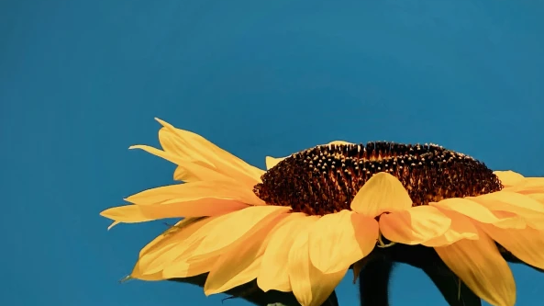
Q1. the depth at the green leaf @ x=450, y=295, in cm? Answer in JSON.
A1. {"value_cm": 34.3}

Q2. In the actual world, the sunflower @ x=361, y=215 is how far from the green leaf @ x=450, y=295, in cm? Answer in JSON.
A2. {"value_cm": 3.8}

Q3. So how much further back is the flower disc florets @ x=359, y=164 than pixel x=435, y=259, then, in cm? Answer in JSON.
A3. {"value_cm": 5.7}

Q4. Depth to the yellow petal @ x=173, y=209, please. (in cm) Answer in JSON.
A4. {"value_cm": 37.9}

